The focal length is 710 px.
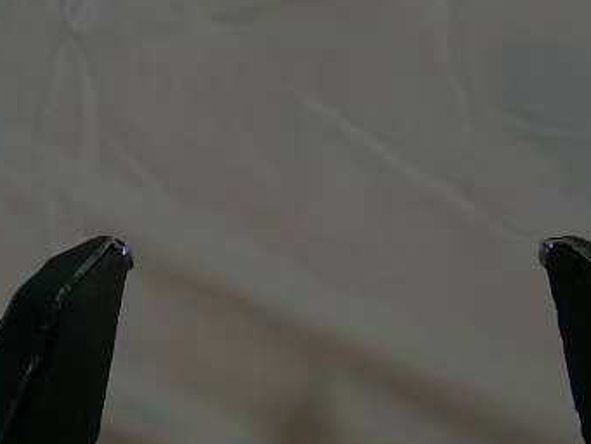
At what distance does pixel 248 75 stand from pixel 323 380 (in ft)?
0.35

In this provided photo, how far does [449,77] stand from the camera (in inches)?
8.78

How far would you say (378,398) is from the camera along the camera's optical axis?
200mm

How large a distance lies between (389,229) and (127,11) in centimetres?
13.7

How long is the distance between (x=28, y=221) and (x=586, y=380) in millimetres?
194

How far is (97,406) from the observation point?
0.326 ft

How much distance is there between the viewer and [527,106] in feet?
0.69

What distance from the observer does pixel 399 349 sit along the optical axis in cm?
19.9

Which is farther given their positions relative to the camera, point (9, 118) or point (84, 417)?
point (9, 118)

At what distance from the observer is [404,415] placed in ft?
0.65

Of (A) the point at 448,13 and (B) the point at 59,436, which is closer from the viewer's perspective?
(B) the point at 59,436

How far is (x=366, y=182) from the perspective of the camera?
0.716 ft

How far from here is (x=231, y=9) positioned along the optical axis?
0.26 meters

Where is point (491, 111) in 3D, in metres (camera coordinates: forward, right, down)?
(0.214, 0.059, -0.034)

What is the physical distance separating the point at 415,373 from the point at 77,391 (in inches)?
4.94

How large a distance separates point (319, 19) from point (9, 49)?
12.3 cm

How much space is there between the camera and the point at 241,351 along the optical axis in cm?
21.2

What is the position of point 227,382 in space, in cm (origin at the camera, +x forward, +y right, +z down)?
(21.1, -2.0, 4.7)

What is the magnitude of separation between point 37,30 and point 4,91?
0.095 feet

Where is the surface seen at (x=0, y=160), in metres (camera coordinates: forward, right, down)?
(0.251, -0.105, -0.022)

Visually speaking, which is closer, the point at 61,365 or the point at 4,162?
the point at 61,365
